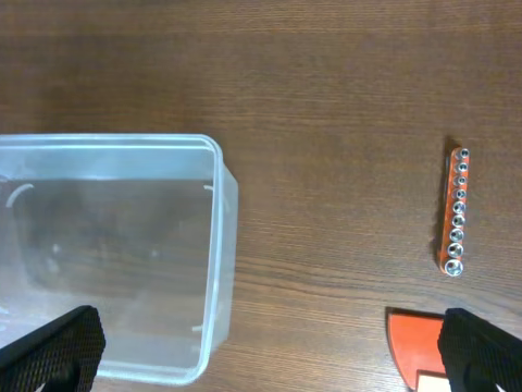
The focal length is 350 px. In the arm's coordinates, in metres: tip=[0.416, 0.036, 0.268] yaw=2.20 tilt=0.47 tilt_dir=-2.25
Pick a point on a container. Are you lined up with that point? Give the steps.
Container: at (88, 218)
Where the gripper would land: (304, 234)
Offset right in the picture ≈ -0.249 m
Offset up in the picture ≈ 0.015 m
Picture right, in the arm's axes = (cos(yaw), sin(yaw)) = (cos(2.20), sin(2.20)) = (-0.589, 0.808)
Picture up, in the arm's axes = (-sin(yaw), cos(yaw)) = (-0.808, -0.589)
Move = offset right × picture right + offset up × picture up = -0.249 × (-0.589, 0.808) + 0.015 × (-0.808, -0.589) = (0.135, -0.210) m
Target = tip + move = (0.416, 0.036) + (0.135, -0.210) = (0.551, -0.174) m
Length of the move = √(0.135² + (-0.210)²) = 0.250 m
Lined up (within 0.02 m)? 0.250 ≥ 0.02, so no
